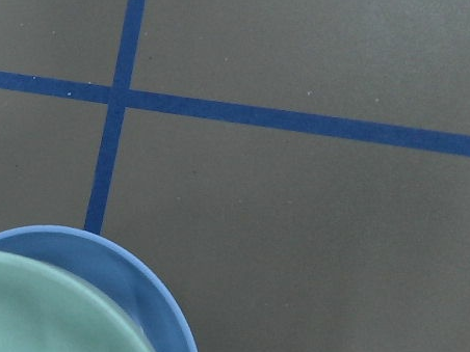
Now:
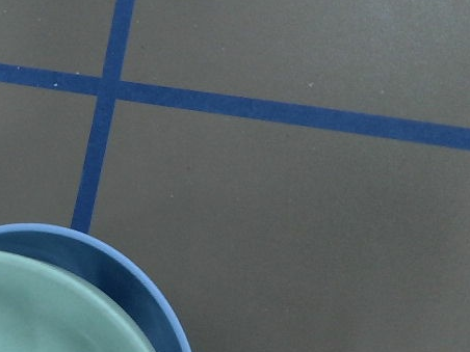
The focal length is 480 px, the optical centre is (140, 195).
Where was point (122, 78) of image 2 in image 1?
[131, 87]
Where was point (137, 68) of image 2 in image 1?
[146, 77]
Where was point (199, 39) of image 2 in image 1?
[203, 51]
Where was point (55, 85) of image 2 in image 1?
[69, 94]
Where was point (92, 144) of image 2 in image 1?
[103, 150]
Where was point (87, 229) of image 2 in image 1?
[99, 230]
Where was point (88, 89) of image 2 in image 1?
[100, 98]
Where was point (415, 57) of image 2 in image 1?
[408, 67]
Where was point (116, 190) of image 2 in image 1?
[126, 193]
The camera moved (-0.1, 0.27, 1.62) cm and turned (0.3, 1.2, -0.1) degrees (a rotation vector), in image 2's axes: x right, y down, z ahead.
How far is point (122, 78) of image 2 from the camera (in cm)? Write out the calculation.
Same point in image 1: (131, 87)
Lens distortion: small
With the camera's turn undone = (131, 87) rotated by (-0.3, -1.2, 0.1) degrees = (121, 90)
Shift in y = 90 - 78 = 12 px
Pixels from centre = 90 - 195 = -105 px
Depth = (focal length * move down - pixels from centre * move ahead) / shift = (480 * 0.27 - (-105) * 1.62) / 12 = (129.6 - (-170.1)) / 12 = 299.7 / 12 = 25.0 cm
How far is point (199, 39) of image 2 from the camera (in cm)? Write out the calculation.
Same point in image 1: (203, 51)
Lens distortion: small
With the camera's turn undone = (203, 51) rotated by (-0.3, -1.2, 0.1) degrees = (193, 54)
Shift in y = 54 - 39 = 15 px
Pixels from centre = 54 - 195 = -141 px
Depth = (focal length * move down - pixels from centre * move ahead) / shift = (480 * 0.27 - (-141) * 1.62) / 15 = (129.6 - (-228.42)) / 15 = 358.02 / 15 = 23.9 cm
